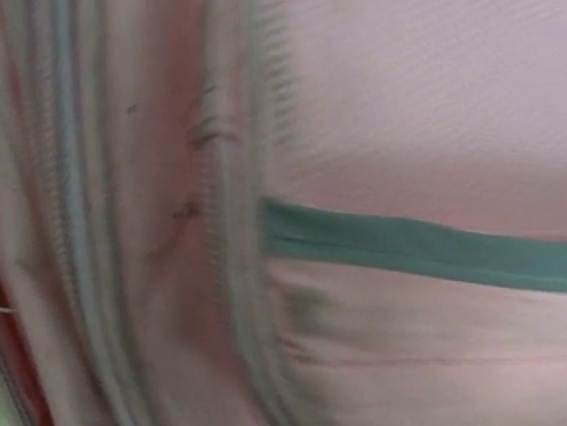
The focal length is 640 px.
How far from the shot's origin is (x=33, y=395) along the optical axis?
146mm

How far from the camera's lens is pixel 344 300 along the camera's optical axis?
0.522 feet

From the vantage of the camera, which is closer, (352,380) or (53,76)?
(53,76)

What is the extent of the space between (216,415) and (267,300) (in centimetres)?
3.0

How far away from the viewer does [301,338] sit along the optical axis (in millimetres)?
156

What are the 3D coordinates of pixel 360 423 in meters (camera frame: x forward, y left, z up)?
(0.160, -0.020, -0.054)

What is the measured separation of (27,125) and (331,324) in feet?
0.272

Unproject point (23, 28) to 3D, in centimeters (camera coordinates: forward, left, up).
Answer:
(13.2, 5.2, 3.7)

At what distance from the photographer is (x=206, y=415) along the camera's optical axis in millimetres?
147

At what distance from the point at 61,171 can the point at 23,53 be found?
0.025 metres

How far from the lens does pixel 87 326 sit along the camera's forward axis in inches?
5.20

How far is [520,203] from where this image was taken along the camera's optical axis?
186 mm

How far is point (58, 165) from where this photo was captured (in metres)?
0.132

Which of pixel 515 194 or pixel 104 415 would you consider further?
pixel 515 194

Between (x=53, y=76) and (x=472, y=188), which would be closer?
(x=53, y=76)

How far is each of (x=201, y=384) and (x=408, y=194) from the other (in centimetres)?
7.4

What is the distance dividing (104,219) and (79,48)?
0.035 meters

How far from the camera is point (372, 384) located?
16.2 cm

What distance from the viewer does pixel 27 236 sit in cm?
13.5

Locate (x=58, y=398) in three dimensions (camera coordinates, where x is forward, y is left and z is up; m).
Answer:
(0.138, 0.050, -0.041)
